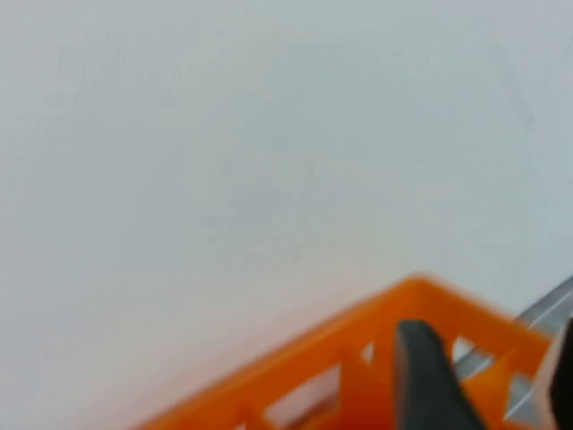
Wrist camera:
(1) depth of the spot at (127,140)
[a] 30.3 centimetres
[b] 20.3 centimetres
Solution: b
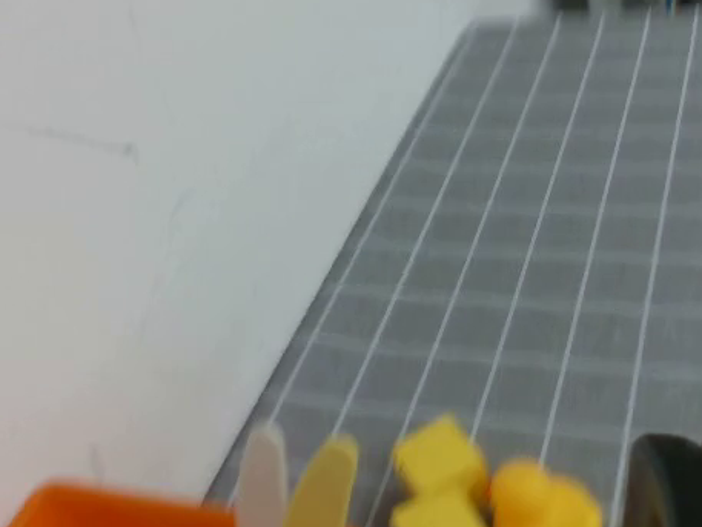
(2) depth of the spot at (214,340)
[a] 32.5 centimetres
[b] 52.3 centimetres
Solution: b
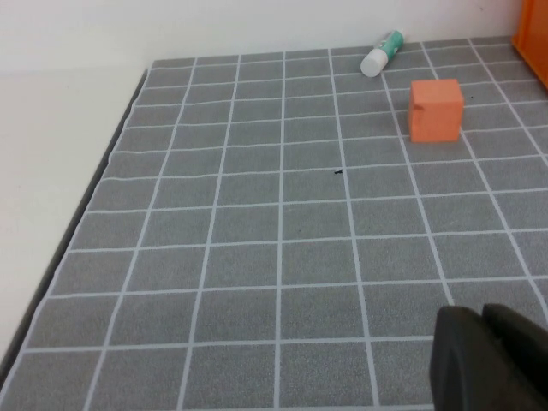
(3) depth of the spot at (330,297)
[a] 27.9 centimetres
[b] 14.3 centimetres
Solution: a
